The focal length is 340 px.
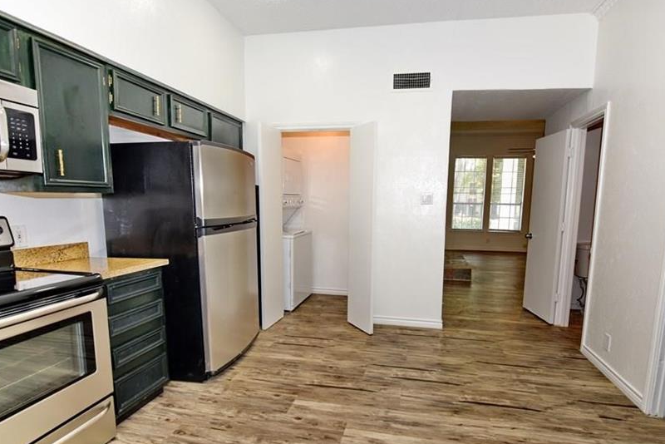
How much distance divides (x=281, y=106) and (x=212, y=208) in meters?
1.73

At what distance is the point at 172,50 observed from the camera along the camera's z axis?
283cm

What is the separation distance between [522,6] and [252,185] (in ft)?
9.44

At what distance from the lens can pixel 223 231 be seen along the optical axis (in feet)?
8.92

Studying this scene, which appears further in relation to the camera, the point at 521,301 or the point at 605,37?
the point at 521,301

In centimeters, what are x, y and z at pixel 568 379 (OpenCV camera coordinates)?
(189, 126, 252)

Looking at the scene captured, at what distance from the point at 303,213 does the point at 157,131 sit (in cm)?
245

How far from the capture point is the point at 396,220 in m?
3.64

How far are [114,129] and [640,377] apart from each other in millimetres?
4242

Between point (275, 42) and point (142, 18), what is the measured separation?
61.2 inches

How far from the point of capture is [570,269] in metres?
3.53

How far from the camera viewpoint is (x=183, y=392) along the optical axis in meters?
2.48

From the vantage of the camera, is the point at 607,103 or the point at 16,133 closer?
the point at 16,133

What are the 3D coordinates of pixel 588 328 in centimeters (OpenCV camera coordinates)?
(234, 98, 291)

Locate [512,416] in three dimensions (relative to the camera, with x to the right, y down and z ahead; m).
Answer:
(1.19, 1.28, 2.08)

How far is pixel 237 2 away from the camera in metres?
3.25

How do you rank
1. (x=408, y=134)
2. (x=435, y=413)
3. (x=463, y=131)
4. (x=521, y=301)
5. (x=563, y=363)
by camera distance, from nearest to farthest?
(x=435, y=413)
(x=563, y=363)
(x=408, y=134)
(x=521, y=301)
(x=463, y=131)

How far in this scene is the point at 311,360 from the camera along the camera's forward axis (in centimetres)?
292

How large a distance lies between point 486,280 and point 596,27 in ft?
13.0

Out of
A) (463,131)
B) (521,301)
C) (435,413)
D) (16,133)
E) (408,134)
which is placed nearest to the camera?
(16,133)

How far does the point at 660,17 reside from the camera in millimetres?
2295

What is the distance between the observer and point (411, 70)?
138 inches

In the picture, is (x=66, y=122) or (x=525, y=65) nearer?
(x=66, y=122)
